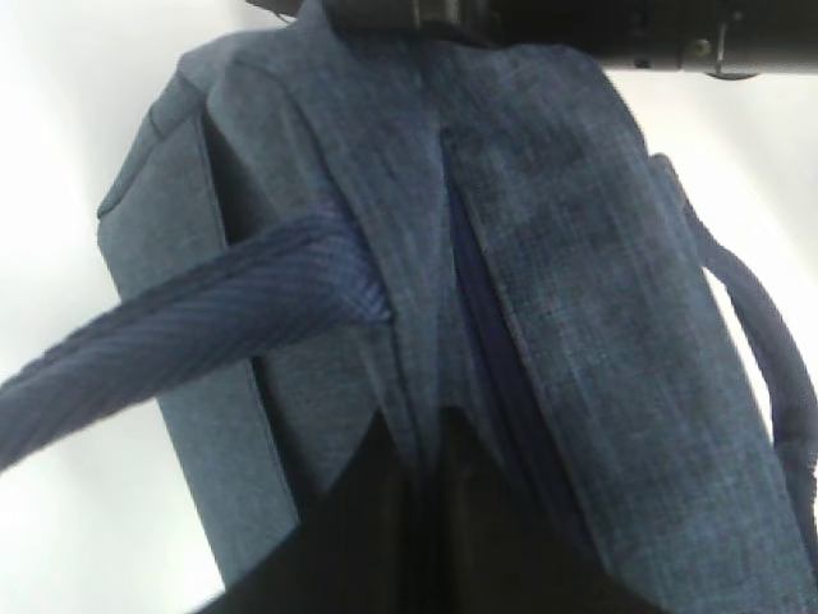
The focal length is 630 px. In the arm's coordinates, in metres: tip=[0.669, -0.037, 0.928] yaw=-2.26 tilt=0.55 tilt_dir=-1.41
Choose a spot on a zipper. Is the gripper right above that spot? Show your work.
Zipper: pixel (479, 321)
Going straight down, the gripper lands at: (278, 374)
Offset right in the picture ~ 0.002 m
Offset up in the picture ~ 0.025 m
Picture right, in the arm's axes = (cos(yaw), sin(yaw)) = (cos(-2.26), sin(-2.26)) = (-0.636, -0.772)
Picture up, in the arm's axes = (-sin(yaw), cos(yaw)) = (0.772, -0.636)
Move = offset right * picture right + offset up * picture up = 0.002 * (-0.636, -0.772) + 0.025 * (0.772, -0.636) = (0.018, -0.017) m
Goal = tip + move = (0.669, -0.037) + (0.018, -0.017) = (0.687, -0.054) m
Length of the move = sqrt(0.018**2 + (-0.017)**2) = 0.025 m
Lined up (within 0.02 m)? 0.025 >= 0.02, so no
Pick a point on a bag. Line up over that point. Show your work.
Bag: pixel (575, 256)
Going straight down, the gripper lands at: (278, 374)
Offset right in the picture ~ 0.018 m
Offset up in the picture ~ 0.037 m
Picture right, in the arm's axes = (cos(yaw), sin(yaw)) = (cos(-2.26), sin(-2.26)) = (-0.636, -0.772)
Picture up, in the arm's axes = (-sin(yaw), cos(yaw)) = (0.772, -0.636)
Move = offset right * picture right + offset up * picture up = 0.018 * (-0.636, -0.772) + 0.037 * (0.772, -0.636) = (0.017, -0.037) m
Goal = tip + move = (0.669, -0.037) + (0.017, -0.037) = (0.686, -0.074) m
Length of the move = sqrt(0.017**2 + (-0.037)**2) = 0.041 m
Lined up before the move (within 0.02 m)? 0.041 >= 0.02, so no
